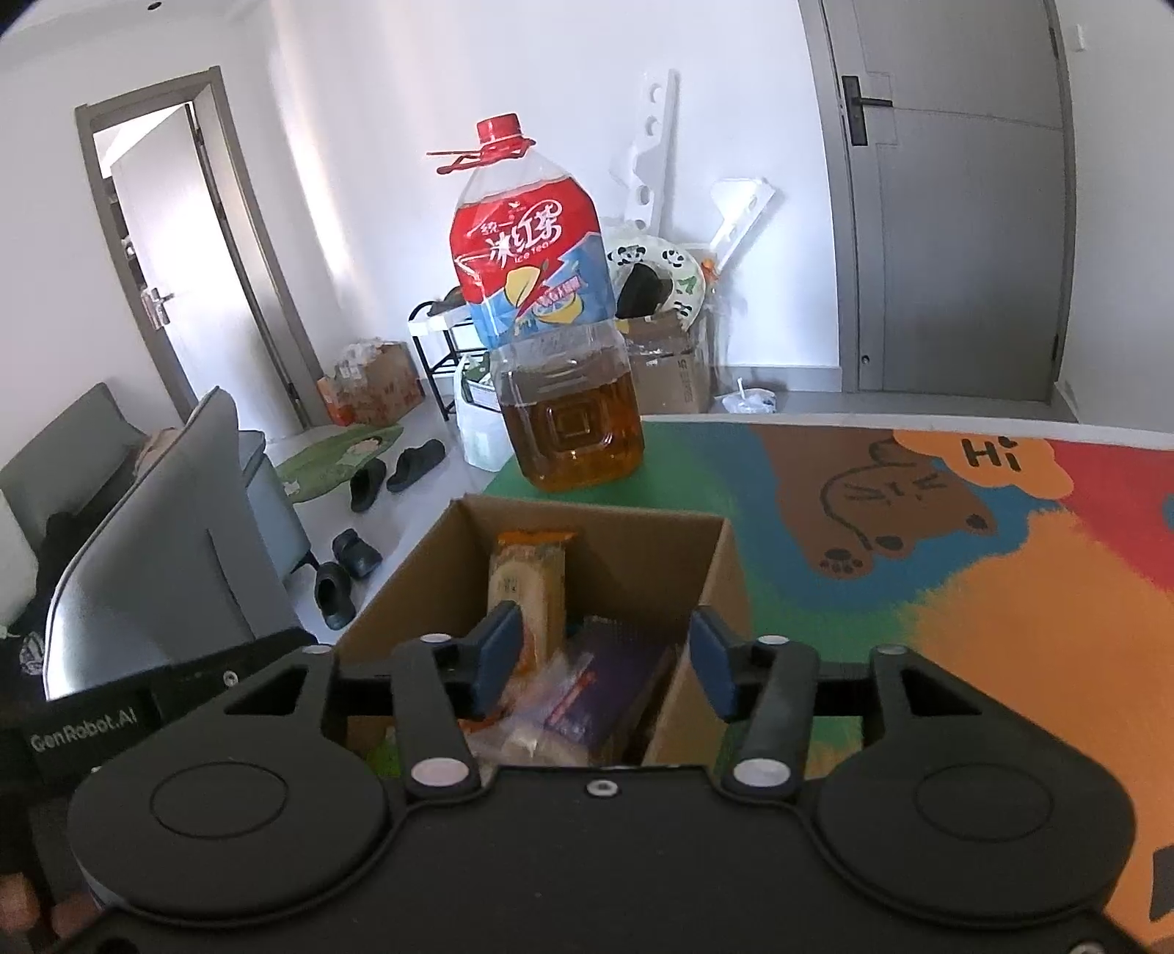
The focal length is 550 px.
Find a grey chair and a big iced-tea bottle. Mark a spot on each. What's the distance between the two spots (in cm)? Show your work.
Grey chair: at (169, 529), depth ≈ 36.2 cm
Big iced-tea bottle: at (558, 353), depth ≈ 39.1 cm
Gap across the image ≈ 36.6 cm
Depth gap = 39.1 - 36.2 = 2.9 cm
Total distance = √(gap across the image² + depth gap²) = √(36.6² + 2.9²) = 36.7 cm
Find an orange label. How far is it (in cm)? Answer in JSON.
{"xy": [529, 580], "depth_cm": 26.7}
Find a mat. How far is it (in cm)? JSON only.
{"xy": [954, 588], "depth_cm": 29.0}
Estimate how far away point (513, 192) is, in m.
0.327
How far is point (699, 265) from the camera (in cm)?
163.3
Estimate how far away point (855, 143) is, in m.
1.335
